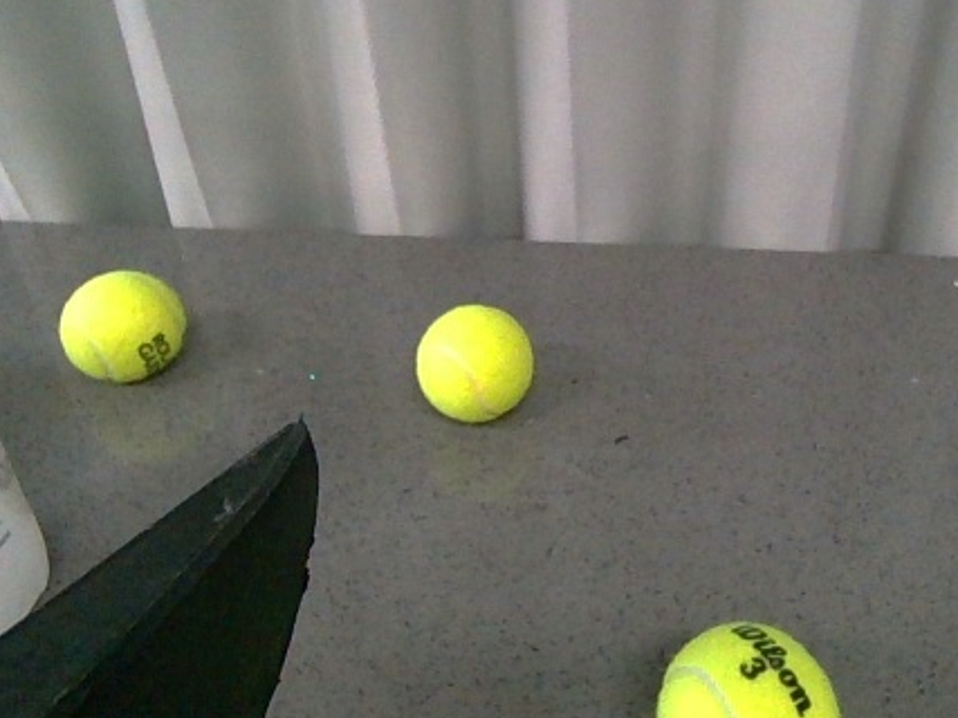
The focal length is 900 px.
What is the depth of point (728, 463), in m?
0.495
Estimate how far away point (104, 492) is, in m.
0.475
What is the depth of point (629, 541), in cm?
44.7
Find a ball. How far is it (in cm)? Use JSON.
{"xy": [748, 703], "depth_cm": 30.5}
